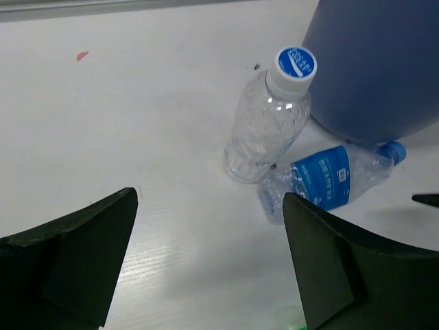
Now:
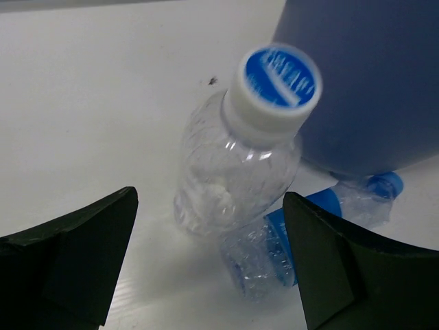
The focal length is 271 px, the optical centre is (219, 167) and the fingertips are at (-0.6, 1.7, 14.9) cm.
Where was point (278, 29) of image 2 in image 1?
[312, 26]
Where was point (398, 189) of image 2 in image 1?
[401, 156]
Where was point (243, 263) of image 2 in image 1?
[273, 194]
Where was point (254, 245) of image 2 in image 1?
[283, 180]
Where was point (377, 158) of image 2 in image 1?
[380, 125]
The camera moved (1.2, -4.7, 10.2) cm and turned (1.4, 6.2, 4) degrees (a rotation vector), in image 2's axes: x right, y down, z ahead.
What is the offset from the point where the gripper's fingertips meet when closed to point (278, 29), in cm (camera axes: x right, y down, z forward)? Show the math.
Match in image 1: (312, 26)
Lens distortion: small
Without the rotation = (312, 26) rotated by (-1.4, -6.2, -4) degrees = (270, 33)
Parallax in x = 270 − 278 = -8 px, too small to triangulate
Depth ≈ 24.4 cm
Right of the camera = (x − centre x) × depth / focal length = (278 − 219) × 24.4 / 271 = 5.3 cm
Down from the camera = (y − centre y) × depth / focal length = (29 − 167) × 24.4 / 271 = -12.4 cm
From the fingertips = (right, down, depth) − fingertips = (5.3, -12.4, 24.4) − (-0.6, 1.7, 14.9) = (5.9, -14.1, 9.5) cm
Is that point where the fingertips would close? no
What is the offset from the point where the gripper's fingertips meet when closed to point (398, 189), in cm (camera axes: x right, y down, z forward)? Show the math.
Match in image 1: (401, 156)
Lens distortion: small
Without the rotation = (401, 156) rotated by (-1.4, -6.2, -4) degrees = (360, 152)
Parallax in x = 360 − 398 = -38 px
Pixels from centre = 360 − 219 = 141 px
Depth = (focal length × move right − pixels from centre × move ahead) / parallax = (271 × 1.2 − 141 × 10.2) / (-38) = (325.2 − 1438.2) / (-38) = -1113 / (-38) = 29.3 cm
Right of the camera ≈ 19.7 cm
Down from the camera ≈ 2.4 cm
From the fingertips = (right, down, depth) − fingertips = (19.7, 2.4, 29.3) − (-0.6, 1.7, 14.9) = (20.3, 0.7, 14.4) cm
Is that point where the fingertips would close? no
